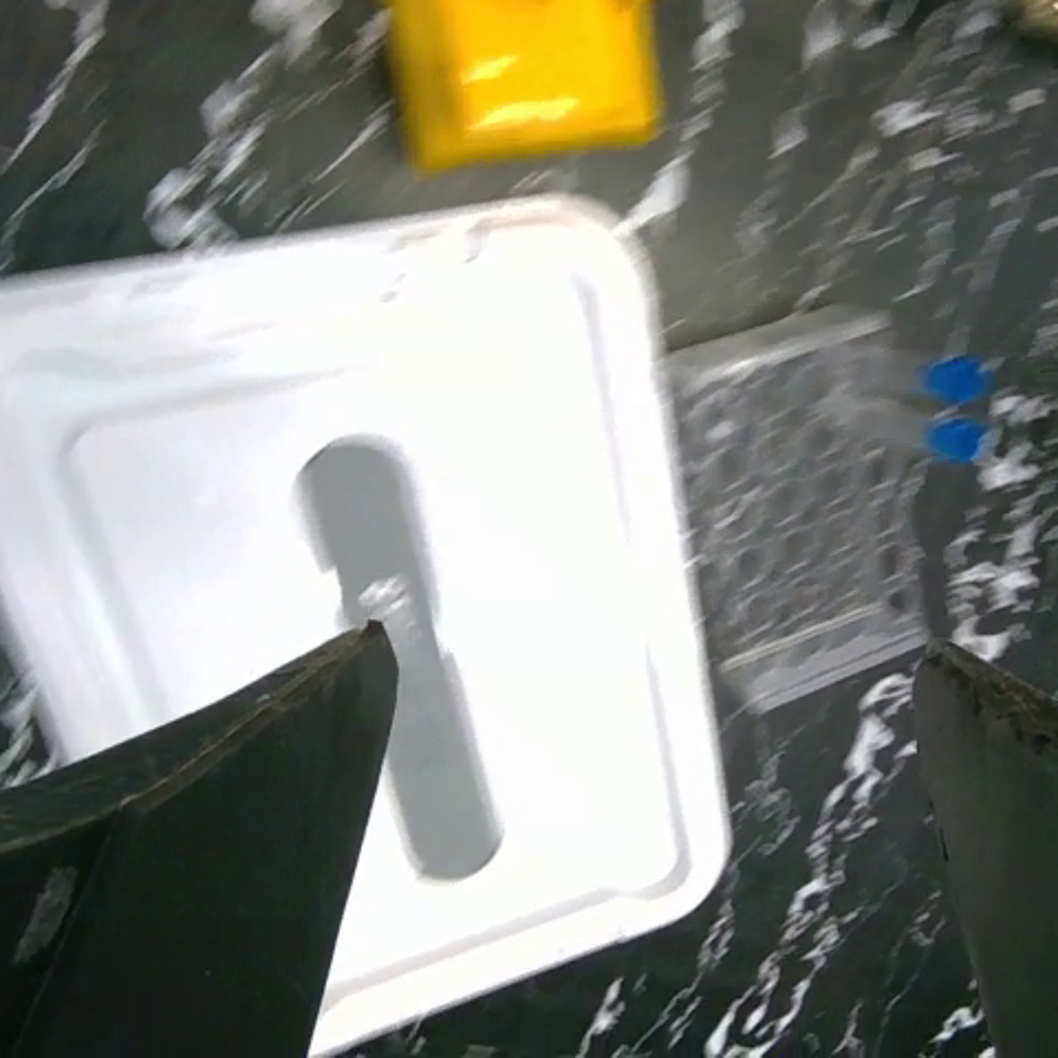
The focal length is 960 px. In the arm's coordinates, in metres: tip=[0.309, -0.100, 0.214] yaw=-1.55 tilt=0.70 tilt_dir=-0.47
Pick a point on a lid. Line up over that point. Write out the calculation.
Lid: pixel (285, 439)
Where the gripper would land: (449, 450)
Gap right in the image ≈ -0.050 m
Gap up in the image ≈ 0.006 m
Image right, in the arm's axes = (cos(yaw), sin(yaw)) = (cos(-1.55), sin(-1.55)) = (0.021, -1.000)
Image up, in the arm's axes = (-sin(yaw), cos(yaw)) = (1.000, 0.021)
Move = gap right * image right + gap up * image up = -0.050 * (0.021, -1.000) + 0.006 * (1.000, 0.021) = (0.005, 0.050) m
Goal = tip + move = (0.309, -0.100) + (0.005, 0.050) = (0.314, -0.050) m
Length of the move = sqrt(0.005^2 + 0.050^2) = 0.050 m
Lined up before moving (within 0.02 m)? 0.050 >= 0.02, so no
